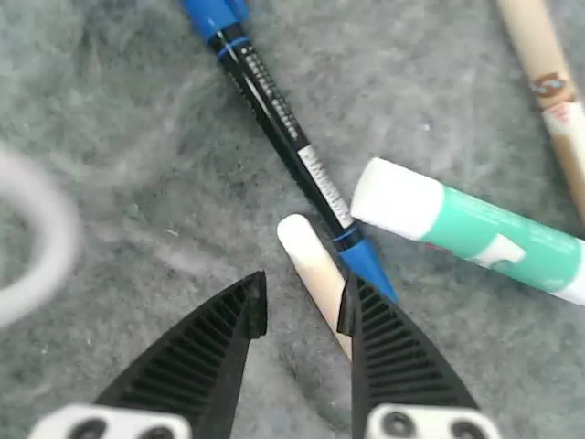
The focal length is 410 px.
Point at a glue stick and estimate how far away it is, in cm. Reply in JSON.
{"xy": [466, 228], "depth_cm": 12.4}
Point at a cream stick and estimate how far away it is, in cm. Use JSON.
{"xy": [307, 251], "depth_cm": 13.6}
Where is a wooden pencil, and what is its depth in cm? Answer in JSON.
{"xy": [547, 83], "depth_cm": 12.8}
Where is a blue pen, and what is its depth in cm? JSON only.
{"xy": [283, 118], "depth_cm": 12.8}
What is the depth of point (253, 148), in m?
0.136
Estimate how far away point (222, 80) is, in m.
0.133
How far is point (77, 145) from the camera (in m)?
0.134
